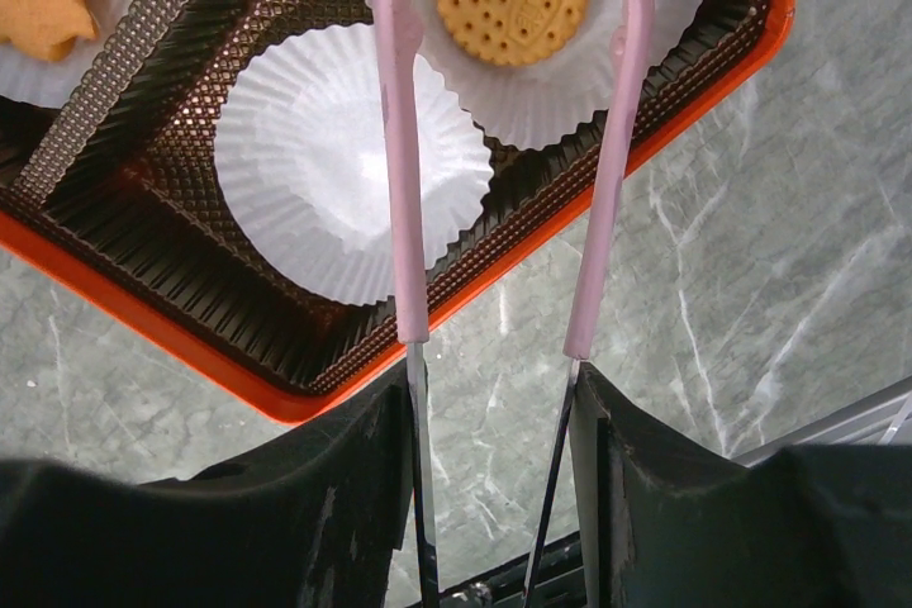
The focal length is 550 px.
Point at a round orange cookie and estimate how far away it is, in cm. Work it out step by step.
Position in the image: (511, 32)
Edge pixels: (451, 32), (574, 32)
Size in pixels = 574 - 451 = 123 px
Real size: about 3.8 cm
Distance from the camera = focal length * real size / size in pixels = 550 * 3.8 / 123 = 17.0 cm
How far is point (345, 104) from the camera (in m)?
0.19
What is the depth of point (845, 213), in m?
0.22
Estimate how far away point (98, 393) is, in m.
0.26
